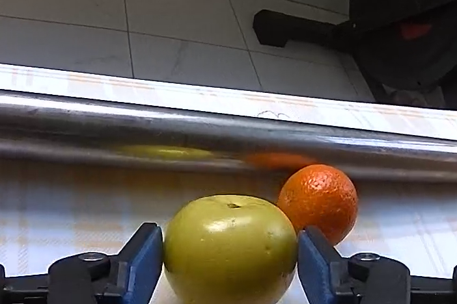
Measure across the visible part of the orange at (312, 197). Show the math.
Real size ≈ 3.4 cm
Opposite edges: (282, 186), (357, 215)
Size in the image = √((357 - 282)² + (215 - 186)²) = 80 px
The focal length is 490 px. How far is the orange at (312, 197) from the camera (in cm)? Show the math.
Distance = focal length · real size / size in the image = 490 · 3.4 / 80 = 20.8 cm
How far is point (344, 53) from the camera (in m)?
1.318
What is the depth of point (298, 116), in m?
0.280
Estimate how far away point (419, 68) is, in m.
1.022
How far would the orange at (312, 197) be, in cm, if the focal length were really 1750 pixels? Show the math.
Distance = focal length · real size / size in the image = 1750 · 3.4 / 80 = 74.4 cm
